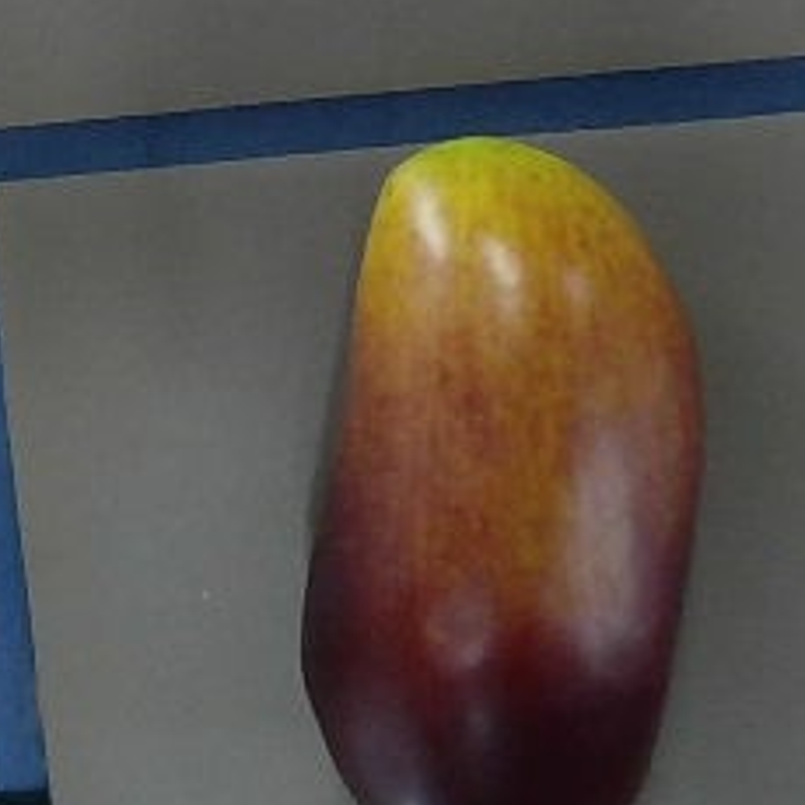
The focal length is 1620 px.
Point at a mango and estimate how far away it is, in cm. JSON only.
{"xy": [505, 516], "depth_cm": 24.2}
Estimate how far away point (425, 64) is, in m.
0.286
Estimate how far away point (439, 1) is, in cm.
28.5
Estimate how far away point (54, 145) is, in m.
0.288
